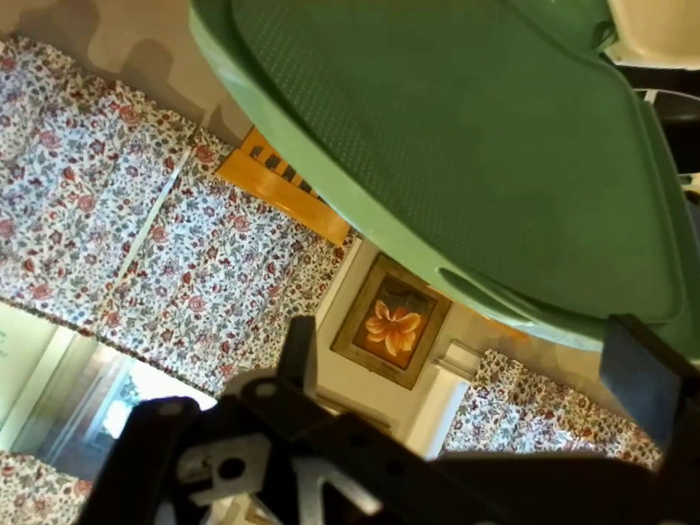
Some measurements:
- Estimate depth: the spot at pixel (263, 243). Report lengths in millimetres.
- 1757 millimetres
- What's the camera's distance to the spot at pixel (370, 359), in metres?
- 1.788 metres
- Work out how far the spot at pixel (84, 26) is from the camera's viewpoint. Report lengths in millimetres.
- 1632 millimetres
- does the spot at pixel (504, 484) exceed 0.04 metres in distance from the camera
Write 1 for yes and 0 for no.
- 1
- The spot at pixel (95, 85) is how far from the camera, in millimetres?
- 1648 millimetres
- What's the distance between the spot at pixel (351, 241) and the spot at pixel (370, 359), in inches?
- 15.8 inches
